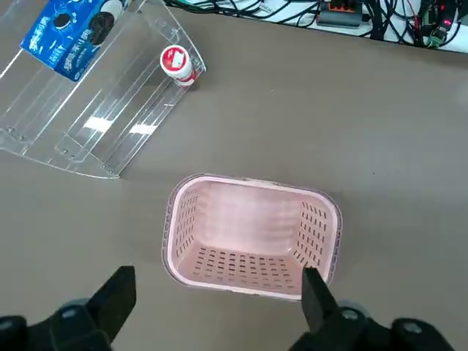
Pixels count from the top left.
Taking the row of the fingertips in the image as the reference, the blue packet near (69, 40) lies above it.
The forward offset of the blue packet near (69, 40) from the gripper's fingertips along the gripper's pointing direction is 24.8 centimeters.
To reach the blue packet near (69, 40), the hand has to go left.
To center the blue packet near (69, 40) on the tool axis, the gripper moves 22.0 centimeters to the left and 20.8 centimeters up.
